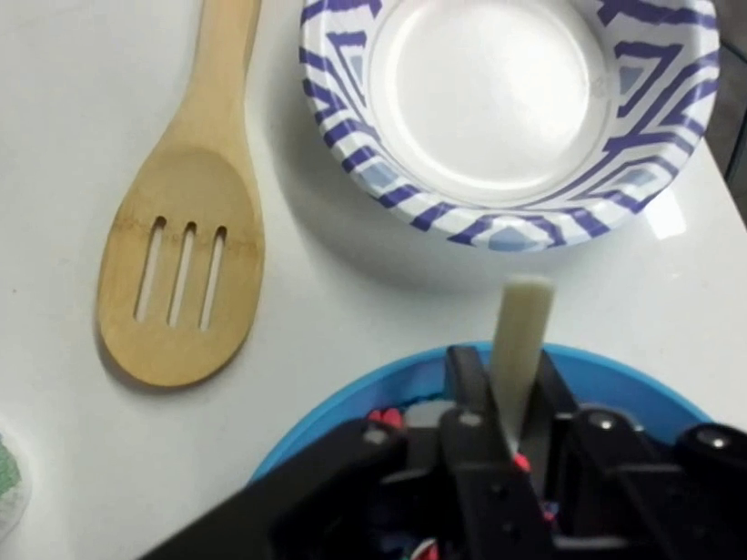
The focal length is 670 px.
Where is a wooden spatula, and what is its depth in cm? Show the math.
Position in the image: (185, 230)
Edges: (132, 182), (258, 200)
Size in pixels = sqrt((258 - 132)**2 + (200 - 182)**2) = 127 px
Actual size ~ 4.9 cm
Distance from the camera = focal length * actual size / size in pixels = 670 * 4.9 / 127 = 25.9 cm
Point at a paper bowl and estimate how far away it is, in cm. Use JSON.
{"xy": [512, 112], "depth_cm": 26.8}
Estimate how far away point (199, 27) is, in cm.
26.7
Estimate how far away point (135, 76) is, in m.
0.268
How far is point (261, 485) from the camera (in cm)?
10.6
